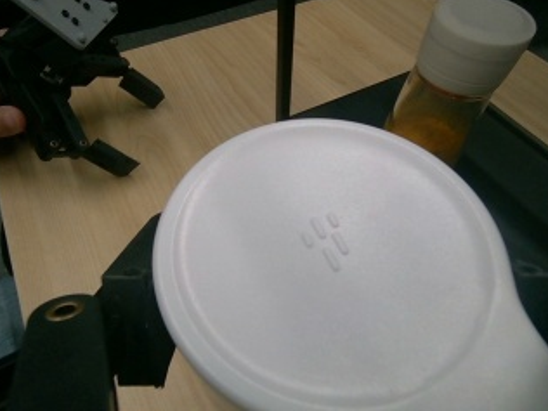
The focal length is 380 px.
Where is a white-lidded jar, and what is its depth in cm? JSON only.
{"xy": [479, 32], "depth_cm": 20.5}
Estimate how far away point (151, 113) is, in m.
0.382
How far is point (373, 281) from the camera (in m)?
0.068
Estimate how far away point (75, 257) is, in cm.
28.7
